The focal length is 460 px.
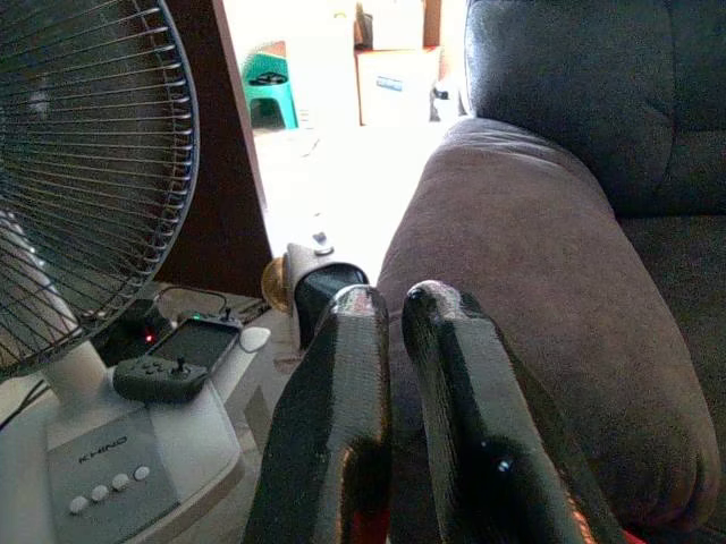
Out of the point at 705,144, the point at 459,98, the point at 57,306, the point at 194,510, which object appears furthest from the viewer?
the point at 459,98

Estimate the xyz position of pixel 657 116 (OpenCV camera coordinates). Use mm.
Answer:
(425, -228, 644)

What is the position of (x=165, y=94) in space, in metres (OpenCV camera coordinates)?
(-0.140, -0.129, 0.323)

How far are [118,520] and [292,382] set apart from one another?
0.445 m

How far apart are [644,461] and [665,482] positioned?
0.020 metres

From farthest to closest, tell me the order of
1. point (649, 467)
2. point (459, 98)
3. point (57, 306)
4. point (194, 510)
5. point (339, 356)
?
point (459, 98) → point (194, 510) → point (57, 306) → point (649, 467) → point (339, 356)

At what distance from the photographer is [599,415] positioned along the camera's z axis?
0.281m

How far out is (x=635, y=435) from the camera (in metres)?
0.280

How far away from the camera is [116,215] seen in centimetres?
33.2

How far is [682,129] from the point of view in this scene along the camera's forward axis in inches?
25.41

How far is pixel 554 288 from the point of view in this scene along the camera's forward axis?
0.340 meters

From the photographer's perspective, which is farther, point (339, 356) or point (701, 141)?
point (701, 141)

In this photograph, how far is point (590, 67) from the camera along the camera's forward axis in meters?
0.647

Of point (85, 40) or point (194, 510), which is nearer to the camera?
point (85, 40)

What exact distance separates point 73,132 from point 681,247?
67.8cm

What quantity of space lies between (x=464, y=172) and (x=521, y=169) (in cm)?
6.7

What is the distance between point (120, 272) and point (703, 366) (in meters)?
0.518

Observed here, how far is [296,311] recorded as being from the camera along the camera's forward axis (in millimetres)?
1010

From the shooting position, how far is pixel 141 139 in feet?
1.068

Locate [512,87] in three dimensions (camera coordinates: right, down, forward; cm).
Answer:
(23.1, -28.6, 69.1)

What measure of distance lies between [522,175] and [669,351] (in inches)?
10.15

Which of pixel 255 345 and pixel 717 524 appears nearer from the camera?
pixel 717 524

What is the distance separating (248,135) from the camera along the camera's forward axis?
3.392 feet
